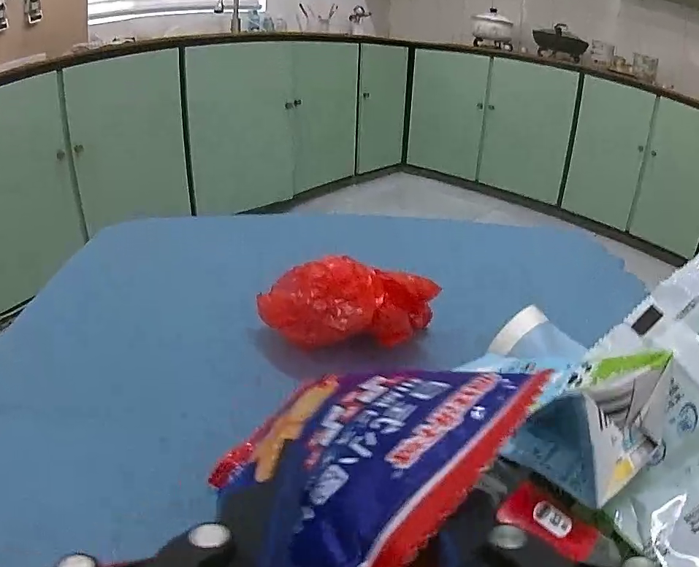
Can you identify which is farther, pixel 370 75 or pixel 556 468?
pixel 370 75

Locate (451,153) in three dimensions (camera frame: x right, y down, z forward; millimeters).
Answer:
(548, -725, 2363)

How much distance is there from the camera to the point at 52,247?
1235 mm

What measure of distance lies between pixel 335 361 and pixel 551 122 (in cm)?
210.0

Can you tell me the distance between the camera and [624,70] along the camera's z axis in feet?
5.60

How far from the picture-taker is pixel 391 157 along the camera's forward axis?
2.49 m

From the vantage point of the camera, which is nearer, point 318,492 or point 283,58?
point 318,492

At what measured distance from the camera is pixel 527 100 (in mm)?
1961

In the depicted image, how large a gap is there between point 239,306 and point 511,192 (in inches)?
85.14

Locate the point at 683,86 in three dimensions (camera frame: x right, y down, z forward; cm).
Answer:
(177.5, -115.6, 176.9)

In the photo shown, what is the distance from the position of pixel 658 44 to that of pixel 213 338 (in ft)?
8.83

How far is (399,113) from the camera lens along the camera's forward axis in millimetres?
2399

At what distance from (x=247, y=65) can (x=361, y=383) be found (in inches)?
68.10

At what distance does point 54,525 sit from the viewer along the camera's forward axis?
15.5 cm

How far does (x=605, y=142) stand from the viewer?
1778mm

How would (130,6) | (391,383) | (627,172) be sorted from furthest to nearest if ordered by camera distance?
1. (627,172)
2. (130,6)
3. (391,383)

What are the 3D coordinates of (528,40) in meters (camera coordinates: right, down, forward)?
(1.049, -1.509, 2.281)

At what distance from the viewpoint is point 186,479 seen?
189 millimetres

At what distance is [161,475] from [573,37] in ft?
8.04

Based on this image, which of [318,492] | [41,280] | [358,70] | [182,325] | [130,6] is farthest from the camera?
[358,70]

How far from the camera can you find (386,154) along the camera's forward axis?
96.09 inches

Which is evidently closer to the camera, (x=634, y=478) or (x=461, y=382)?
(x=461, y=382)

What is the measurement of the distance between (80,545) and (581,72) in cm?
227.2
